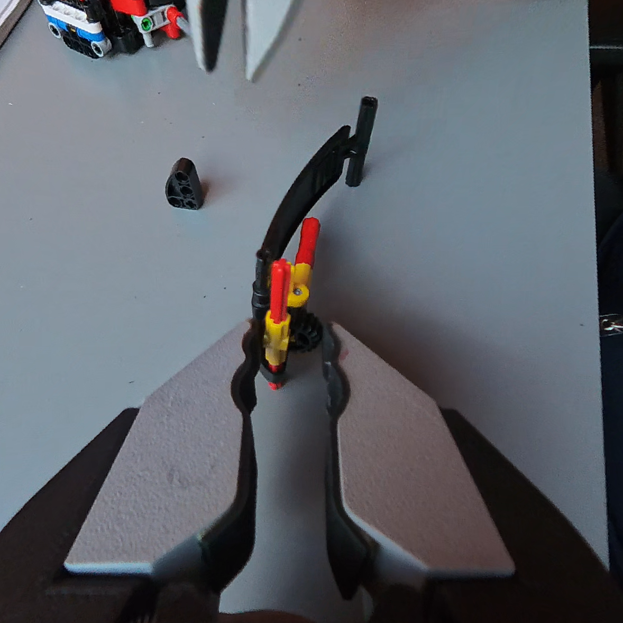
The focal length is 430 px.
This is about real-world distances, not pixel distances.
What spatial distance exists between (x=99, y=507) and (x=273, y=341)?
0.075m

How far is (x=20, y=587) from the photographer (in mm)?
54

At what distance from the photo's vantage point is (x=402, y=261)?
0.651 feet

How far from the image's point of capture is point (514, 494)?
7.3 centimetres

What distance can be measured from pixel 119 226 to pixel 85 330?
55 mm

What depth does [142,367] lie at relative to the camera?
0.557 feet

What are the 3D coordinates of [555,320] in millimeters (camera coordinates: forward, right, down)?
(186, 102, 5)

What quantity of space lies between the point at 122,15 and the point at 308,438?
0.253m

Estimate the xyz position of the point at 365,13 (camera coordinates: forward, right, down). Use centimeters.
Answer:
(28.6, 3.1, -17.7)

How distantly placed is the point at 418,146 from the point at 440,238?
58mm

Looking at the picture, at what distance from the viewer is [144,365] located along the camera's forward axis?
170 mm

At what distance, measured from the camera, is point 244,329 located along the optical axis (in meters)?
0.123

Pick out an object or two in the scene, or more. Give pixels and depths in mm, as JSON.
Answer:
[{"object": "grey table", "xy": [6, 298], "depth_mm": 183}]

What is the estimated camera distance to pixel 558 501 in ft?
0.490

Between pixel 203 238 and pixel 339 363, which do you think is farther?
pixel 203 238

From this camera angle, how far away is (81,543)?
0.061 metres
